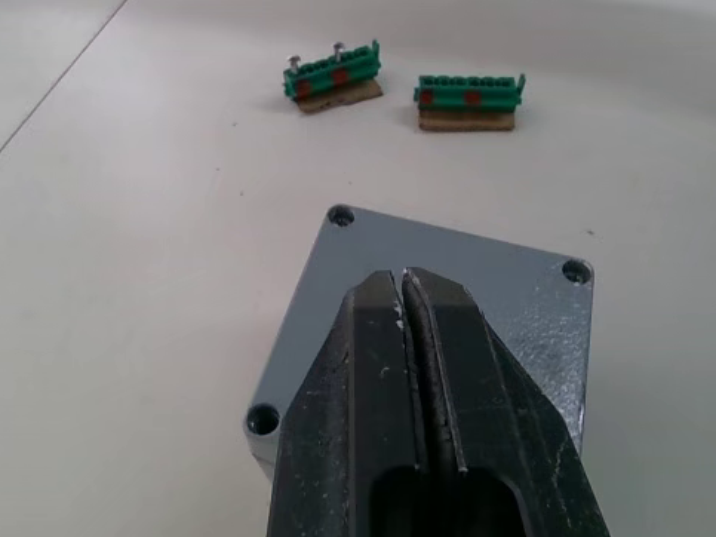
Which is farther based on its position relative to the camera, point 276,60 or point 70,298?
point 276,60

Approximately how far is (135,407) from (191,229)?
0.074 m

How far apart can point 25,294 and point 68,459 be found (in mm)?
70

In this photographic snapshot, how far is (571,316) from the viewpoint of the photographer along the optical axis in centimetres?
14.8

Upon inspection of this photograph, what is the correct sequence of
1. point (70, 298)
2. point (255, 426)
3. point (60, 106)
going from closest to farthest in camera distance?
1. point (255, 426)
2. point (70, 298)
3. point (60, 106)

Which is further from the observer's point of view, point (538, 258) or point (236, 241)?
point (236, 241)

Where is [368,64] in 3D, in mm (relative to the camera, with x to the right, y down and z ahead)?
(5, -94, 264)

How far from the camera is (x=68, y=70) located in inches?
11.38

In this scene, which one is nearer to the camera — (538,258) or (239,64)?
(538,258)

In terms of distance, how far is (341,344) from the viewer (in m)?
0.072

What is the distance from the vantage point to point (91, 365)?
199 millimetres

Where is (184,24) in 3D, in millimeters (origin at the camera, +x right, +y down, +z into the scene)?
(-95, -133, 309)

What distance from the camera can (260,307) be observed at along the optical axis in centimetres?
21.1

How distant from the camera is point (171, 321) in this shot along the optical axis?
20.8cm

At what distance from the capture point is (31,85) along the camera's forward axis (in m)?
0.284

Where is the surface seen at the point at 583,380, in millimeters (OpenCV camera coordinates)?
(52, 26, 137)

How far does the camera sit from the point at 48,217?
236 millimetres

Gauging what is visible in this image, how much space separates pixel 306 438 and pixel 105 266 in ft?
0.605

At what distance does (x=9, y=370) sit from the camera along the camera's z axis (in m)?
0.198

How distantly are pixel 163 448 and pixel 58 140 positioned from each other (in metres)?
0.160

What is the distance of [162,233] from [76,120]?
8.8cm

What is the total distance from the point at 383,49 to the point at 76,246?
17.6 centimetres

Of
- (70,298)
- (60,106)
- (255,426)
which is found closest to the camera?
(255,426)
